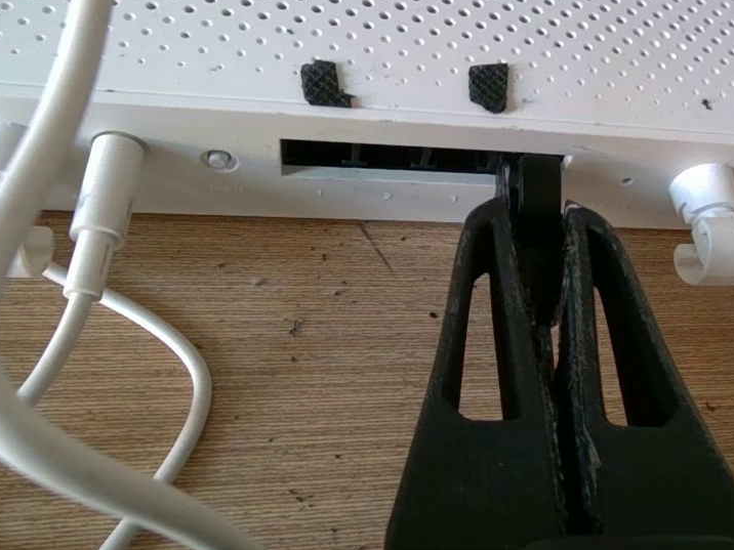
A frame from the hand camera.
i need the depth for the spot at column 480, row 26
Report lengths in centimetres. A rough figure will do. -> 13 centimetres
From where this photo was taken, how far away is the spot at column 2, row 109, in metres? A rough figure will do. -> 0.12 metres
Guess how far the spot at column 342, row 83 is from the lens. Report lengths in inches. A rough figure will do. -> 5 inches
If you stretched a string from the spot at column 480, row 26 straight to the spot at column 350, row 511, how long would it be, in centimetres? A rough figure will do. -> 10 centimetres
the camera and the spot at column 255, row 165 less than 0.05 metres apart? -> no
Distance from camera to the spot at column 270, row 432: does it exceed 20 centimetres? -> no
